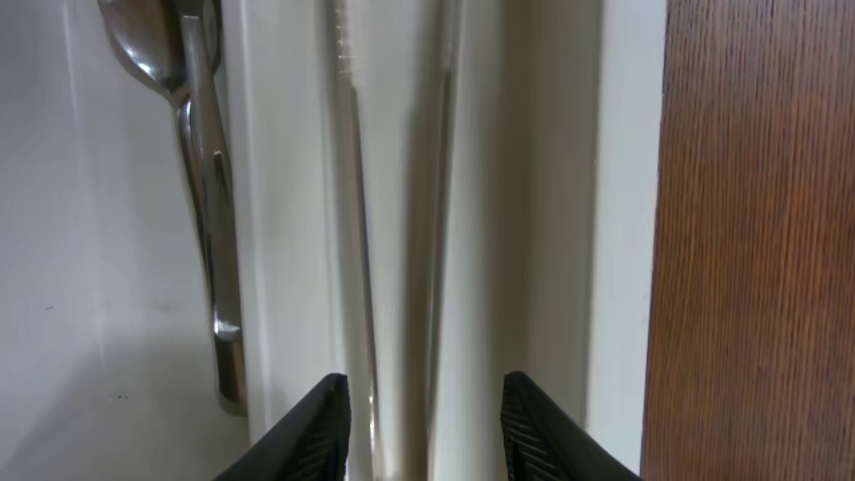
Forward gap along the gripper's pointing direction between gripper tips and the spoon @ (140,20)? 98 mm
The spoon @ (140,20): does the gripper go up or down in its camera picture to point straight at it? Up
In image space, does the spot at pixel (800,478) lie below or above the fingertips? Below
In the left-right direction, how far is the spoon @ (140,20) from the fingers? 100 mm to the left
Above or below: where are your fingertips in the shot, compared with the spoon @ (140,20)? Below
